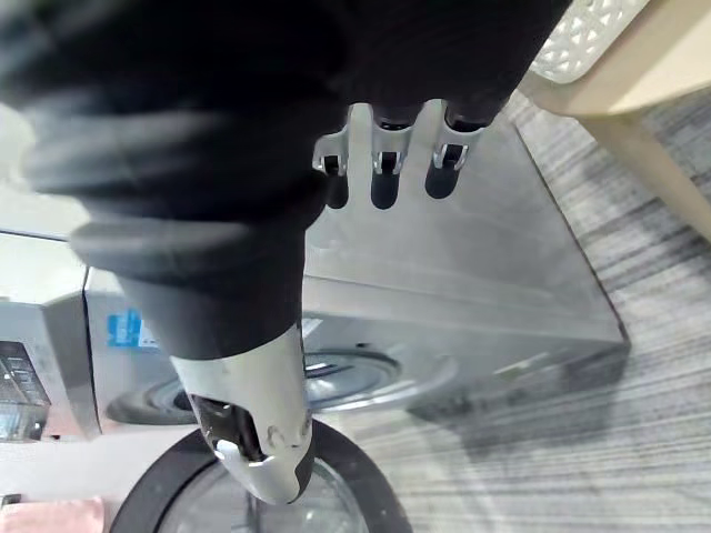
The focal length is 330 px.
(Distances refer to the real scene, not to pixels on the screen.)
How far apart, point to point, are the spot at (x=467, y=441) and the spot at (x=592, y=495)? No need to be exact.
Answer:
~238mm
What depth would a depth sensor at the camera report for the spot at (x=619, y=331)? No need to be exact.
Answer:
~503mm
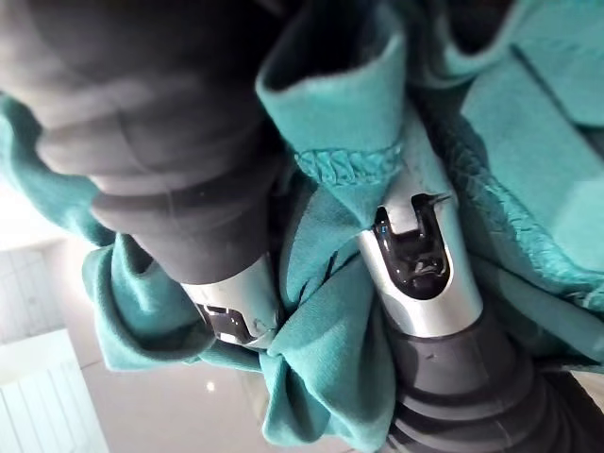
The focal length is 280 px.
How far apart, point to point, are the spot at (x=334, y=229) and the spot at (x=570, y=316)? No need to be exact.
Answer:
~66mm
What depth would a depth sensor at the camera report for the spot at (x=570, y=316)? No need to be exact.
Answer:
~72mm
